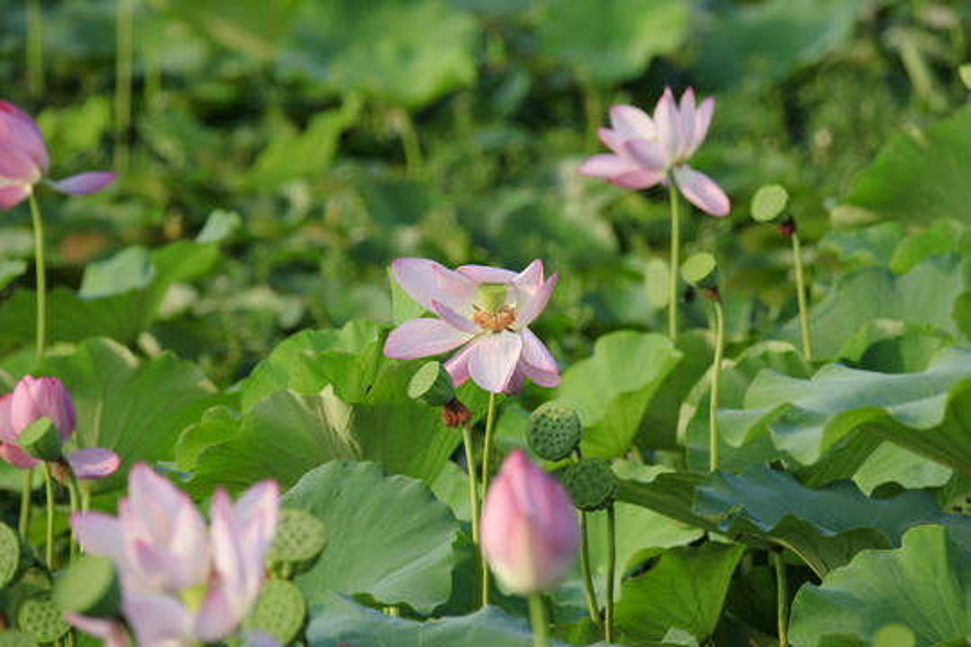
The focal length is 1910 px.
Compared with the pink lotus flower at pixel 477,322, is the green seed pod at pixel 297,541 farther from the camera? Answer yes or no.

No

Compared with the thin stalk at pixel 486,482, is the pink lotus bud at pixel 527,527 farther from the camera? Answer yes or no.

No

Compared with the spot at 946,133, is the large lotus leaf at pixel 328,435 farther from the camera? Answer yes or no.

No

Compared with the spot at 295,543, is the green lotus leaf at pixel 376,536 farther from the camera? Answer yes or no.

Yes

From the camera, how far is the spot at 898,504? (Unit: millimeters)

That's 2317mm.

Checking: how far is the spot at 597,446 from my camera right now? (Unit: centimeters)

Depth: 266.8cm.

